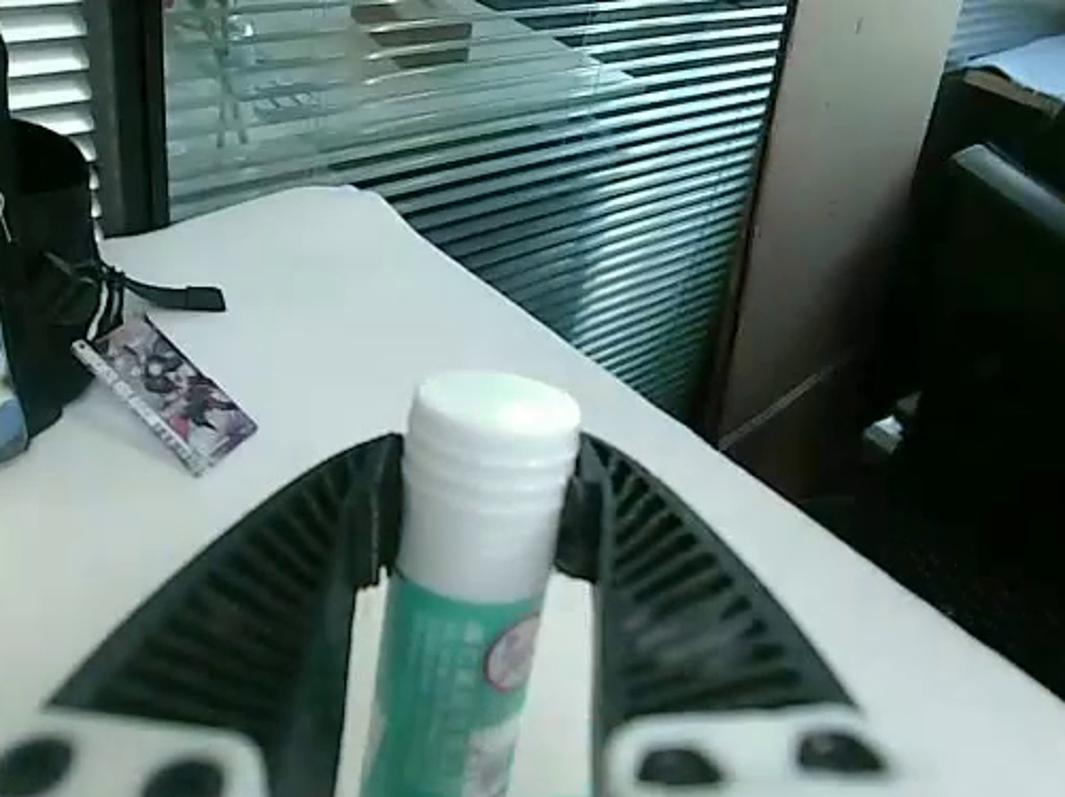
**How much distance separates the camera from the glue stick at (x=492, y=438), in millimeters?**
120 mm

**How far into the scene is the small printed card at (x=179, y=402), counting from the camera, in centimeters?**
53.3 cm

